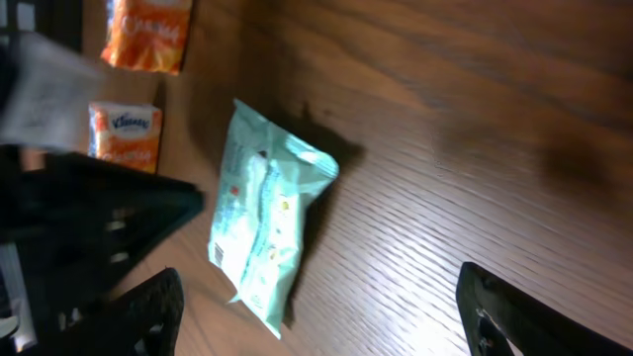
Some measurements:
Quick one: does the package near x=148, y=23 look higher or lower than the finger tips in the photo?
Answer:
higher
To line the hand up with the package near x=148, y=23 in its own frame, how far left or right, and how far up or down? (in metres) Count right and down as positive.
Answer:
-0.118, -0.077
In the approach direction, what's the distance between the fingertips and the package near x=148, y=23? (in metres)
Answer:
0.178
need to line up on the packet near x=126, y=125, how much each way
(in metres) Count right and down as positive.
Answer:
-0.156, -0.001
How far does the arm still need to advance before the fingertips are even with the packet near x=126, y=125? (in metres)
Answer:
0.185
